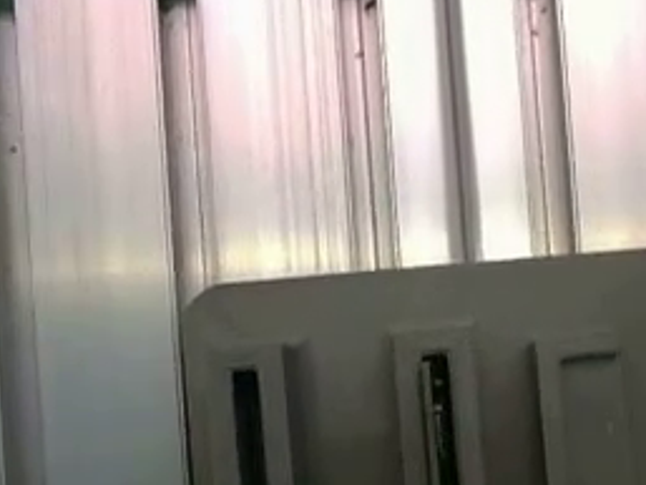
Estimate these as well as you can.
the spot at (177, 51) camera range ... 236 mm
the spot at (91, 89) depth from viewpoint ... 233 mm
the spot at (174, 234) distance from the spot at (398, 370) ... 60 mm
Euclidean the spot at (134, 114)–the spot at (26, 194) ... 30 mm
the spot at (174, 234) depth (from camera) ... 227 mm
